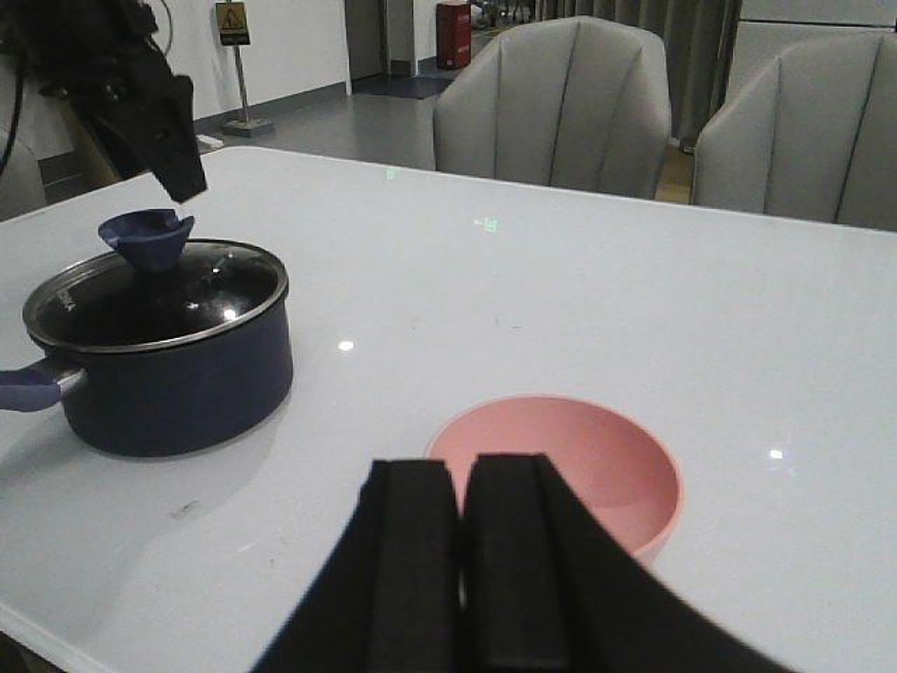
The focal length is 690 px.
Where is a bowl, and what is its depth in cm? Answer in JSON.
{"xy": [624, 476], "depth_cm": 39.8}
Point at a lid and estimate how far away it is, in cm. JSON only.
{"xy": [101, 307], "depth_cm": 44.4}
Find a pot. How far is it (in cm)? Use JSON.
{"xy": [163, 335], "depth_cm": 42.6}
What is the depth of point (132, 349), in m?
0.41
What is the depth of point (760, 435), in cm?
48.3
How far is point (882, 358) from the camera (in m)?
0.57
